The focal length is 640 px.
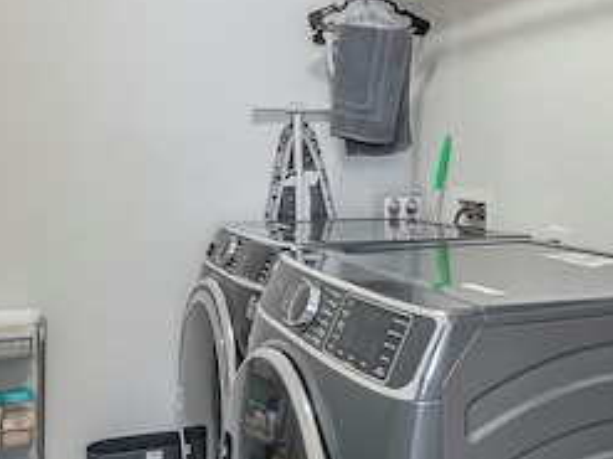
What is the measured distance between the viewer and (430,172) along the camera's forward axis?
8.14ft

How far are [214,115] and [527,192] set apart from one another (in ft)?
3.76

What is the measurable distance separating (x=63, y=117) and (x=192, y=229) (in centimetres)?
60

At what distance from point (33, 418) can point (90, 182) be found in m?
0.79

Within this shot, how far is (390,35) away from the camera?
2.28 metres

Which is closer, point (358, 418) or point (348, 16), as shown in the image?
point (358, 418)

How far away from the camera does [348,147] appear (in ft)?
8.23

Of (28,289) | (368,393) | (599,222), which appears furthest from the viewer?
(28,289)

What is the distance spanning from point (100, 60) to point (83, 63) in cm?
6

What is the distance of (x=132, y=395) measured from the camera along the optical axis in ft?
7.64

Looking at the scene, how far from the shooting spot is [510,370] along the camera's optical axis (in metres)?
0.88

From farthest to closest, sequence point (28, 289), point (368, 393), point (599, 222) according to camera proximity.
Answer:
point (28, 289)
point (599, 222)
point (368, 393)

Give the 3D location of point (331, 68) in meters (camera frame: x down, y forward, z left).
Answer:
(-0.61, 2.36, -0.09)

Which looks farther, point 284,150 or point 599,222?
point 284,150

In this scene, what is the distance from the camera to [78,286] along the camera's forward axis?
225 centimetres

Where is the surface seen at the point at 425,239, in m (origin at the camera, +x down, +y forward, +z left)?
(0.02, 1.76, -0.33)

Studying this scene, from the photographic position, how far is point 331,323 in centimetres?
103

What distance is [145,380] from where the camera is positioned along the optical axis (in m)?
2.34

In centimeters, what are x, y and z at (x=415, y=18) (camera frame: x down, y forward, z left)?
(-80, 235, -41)

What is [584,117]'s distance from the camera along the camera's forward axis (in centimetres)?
170

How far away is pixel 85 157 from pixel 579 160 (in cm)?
160

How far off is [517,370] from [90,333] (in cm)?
174

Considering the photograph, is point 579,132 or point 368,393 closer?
point 368,393
